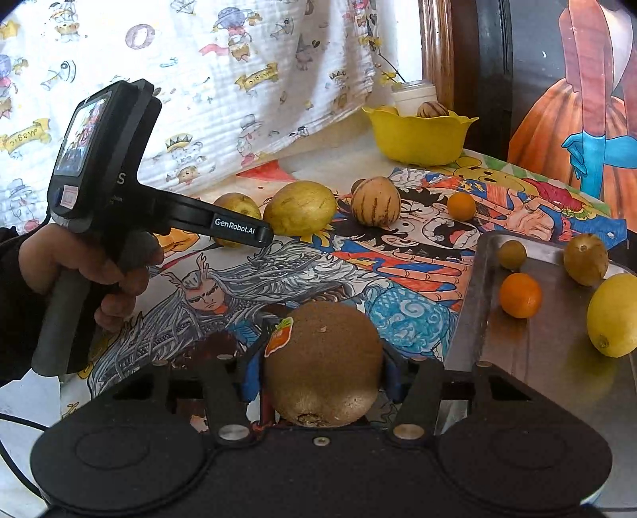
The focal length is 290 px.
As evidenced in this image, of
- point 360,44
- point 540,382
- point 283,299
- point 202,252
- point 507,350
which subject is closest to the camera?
point 540,382

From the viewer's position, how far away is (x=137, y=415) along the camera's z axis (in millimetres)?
54

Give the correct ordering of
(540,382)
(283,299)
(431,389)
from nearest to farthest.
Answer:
(431,389)
(540,382)
(283,299)

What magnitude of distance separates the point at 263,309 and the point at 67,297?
0.132 m

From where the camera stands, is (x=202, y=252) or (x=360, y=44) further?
(x=360, y=44)

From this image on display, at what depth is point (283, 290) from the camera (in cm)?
21.8

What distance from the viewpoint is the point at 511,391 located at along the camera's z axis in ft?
0.227

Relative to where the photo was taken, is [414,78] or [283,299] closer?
[283,299]

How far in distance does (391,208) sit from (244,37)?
0.293 metres

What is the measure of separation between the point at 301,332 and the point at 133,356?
125 millimetres

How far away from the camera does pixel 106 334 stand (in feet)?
0.555

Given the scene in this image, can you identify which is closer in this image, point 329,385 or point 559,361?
point 329,385

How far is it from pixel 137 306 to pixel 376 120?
47.6 centimetres

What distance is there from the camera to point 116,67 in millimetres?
204

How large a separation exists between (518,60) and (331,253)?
30.90 inches

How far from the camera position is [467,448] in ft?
0.153

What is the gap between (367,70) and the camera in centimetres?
47.5

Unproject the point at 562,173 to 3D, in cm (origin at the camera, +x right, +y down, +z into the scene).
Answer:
(65.5, -27.6, 57.4)

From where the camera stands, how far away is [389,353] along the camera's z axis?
11.1 centimetres

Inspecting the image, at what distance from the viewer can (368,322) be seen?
0.118m

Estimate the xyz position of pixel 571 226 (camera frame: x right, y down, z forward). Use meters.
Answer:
(0.302, -0.058, 0.261)

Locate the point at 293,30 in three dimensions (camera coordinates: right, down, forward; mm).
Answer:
(-40, -356, 325)

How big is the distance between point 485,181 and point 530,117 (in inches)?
15.57
